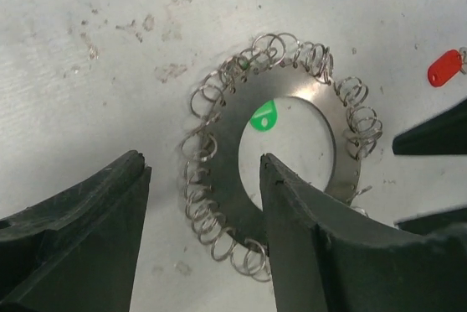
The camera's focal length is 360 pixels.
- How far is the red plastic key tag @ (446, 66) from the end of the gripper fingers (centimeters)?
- 30.1 cm
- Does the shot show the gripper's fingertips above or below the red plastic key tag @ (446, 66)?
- below
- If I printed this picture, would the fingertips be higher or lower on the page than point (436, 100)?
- lower
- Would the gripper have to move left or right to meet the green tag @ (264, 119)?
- right
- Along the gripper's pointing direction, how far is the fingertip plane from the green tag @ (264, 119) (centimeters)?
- 7.9 cm
